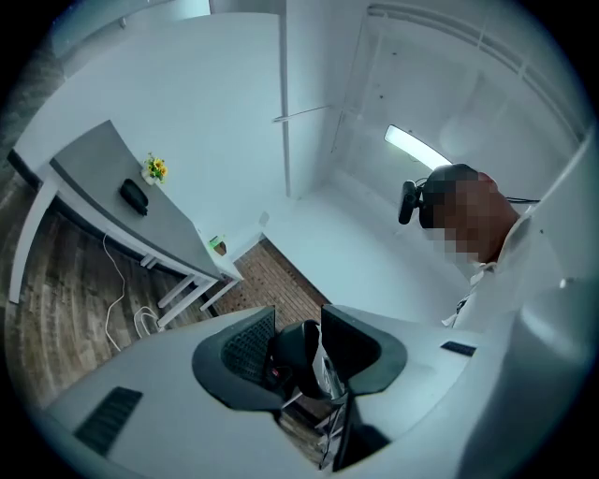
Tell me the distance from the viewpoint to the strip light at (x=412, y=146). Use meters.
It's about 1.036 m away.
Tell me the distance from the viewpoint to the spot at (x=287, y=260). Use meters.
It's about 2.138 m away.
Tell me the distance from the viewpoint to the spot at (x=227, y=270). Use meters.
It's about 1.440 m away.
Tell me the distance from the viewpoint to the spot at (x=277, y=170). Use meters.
It's about 1.734 m away.
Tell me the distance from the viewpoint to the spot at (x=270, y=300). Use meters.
It's about 1.869 m away.
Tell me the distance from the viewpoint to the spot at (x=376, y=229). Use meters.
It's about 2.205 m away.
